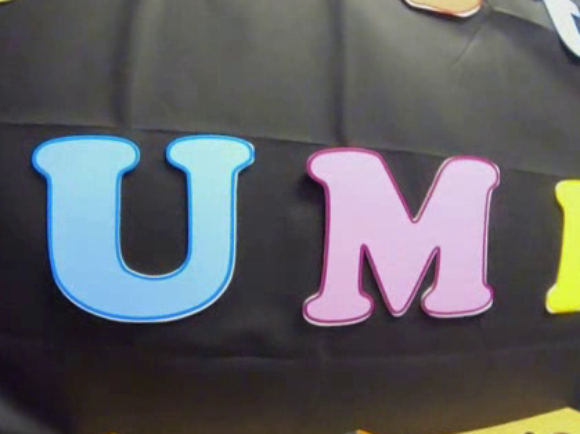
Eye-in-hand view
Query: Report the depth value at the surface at (x=565, y=267). Measure in cm.
Result: 76.5 cm
Query: depth of the surface at (x=404, y=241)
Measure in cm.
Result: 69.2 cm
Query: Next: the surface at (x=568, y=97) or the surface at (x=92, y=101), which is closer to the camera?
Result: the surface at (x=92, y=101)
Query: Give an estimate of the distance between the surface at (x=92, y=101) and the surface at (x=389, y=232). Measure in cm.
Result: 51.5 cm
